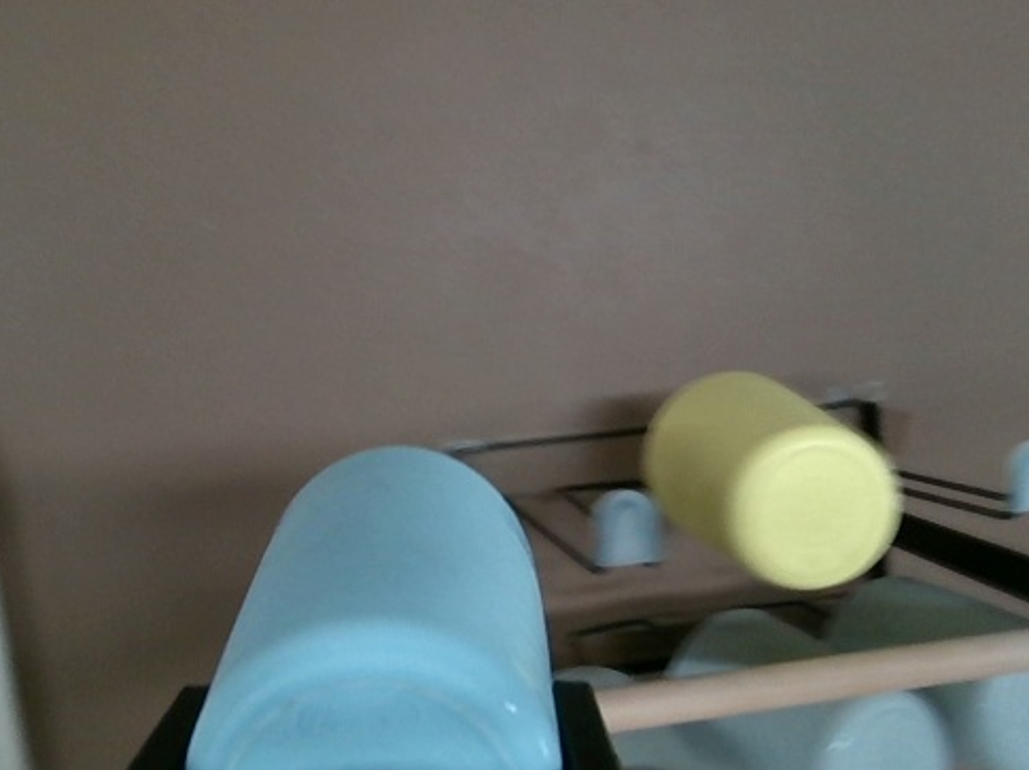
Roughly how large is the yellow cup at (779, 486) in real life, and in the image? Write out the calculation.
Real size ≈ 10.2 cm
Endpoints: (660, 412), (883, 551)
Size in the image = √((883 - 660)² + (551 - 412)²) = 263 px
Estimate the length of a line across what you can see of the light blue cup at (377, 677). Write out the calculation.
Real size ≈ 5.6 cm
Endpoints: (215, 677), (548, 677)
Size in the image = 548 - 215 = 333 px
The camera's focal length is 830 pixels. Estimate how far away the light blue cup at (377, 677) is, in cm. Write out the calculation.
Depth = focal length × real size / size in the image = 830 × 5.6 / 333 = 14.0 cm
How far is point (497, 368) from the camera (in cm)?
41.9
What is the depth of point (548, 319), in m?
0.420
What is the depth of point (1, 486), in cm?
39.9
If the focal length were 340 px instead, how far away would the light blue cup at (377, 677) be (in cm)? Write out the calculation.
Depth = focal length × real size / size in the image = 340 × 5.6 / 333 = 5.7 cm
